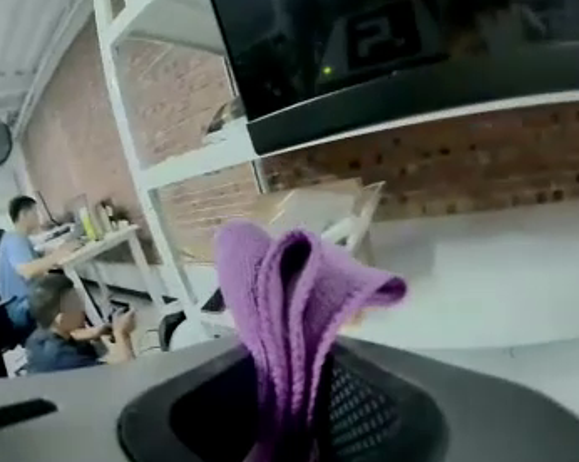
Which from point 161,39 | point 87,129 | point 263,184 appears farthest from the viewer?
point 87,129

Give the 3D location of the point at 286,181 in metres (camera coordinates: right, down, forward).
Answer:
(-0.011, -0.223, 1.121)

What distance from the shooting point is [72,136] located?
1934mm

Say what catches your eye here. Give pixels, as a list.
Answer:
- folded purple cloth (292,307)

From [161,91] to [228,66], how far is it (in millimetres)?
581

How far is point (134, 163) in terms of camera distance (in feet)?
1.982

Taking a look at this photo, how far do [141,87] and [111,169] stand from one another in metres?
0.815

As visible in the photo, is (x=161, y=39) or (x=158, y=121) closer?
(x=161, y=39)

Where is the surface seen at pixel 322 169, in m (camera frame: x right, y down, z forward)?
(0.137, -0.255, 1.031)

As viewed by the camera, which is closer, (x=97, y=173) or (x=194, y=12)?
(x=194, y=12)

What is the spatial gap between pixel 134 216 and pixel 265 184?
1.366 m

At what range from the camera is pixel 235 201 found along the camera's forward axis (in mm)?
1383

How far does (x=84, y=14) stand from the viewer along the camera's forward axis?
122.7cm

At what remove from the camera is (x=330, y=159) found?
0.998 metres

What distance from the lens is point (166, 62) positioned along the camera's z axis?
1.204m

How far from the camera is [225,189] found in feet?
4.538

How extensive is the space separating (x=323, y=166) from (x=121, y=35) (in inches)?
32.82

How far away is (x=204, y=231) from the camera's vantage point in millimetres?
1584
